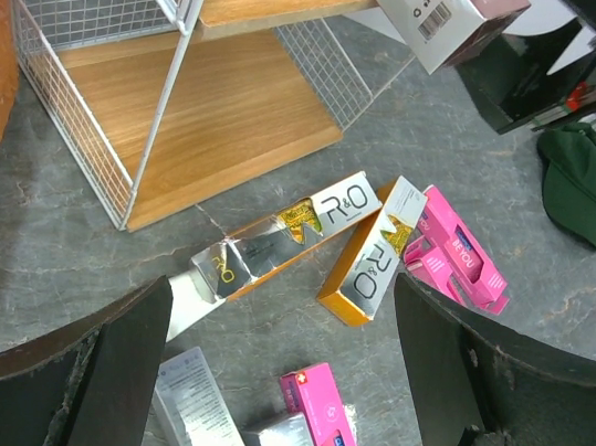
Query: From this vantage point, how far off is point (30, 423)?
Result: 6.6 cm
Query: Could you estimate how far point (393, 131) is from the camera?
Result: 61.2 cm
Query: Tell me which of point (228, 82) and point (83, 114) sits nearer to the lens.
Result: point (83, 114)
